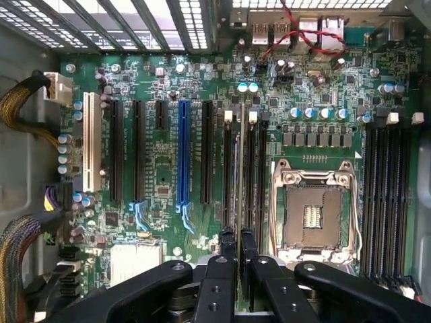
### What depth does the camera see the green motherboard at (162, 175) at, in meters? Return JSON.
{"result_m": 0.241}

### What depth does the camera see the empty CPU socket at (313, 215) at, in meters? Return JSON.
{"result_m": 0.236}

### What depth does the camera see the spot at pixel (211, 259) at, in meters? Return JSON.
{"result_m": 0.116}

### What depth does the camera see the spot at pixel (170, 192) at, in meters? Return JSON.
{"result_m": 0.241}

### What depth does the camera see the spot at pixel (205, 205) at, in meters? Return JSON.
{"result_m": 0.240}

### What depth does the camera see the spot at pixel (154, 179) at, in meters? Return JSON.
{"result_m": 0.242}

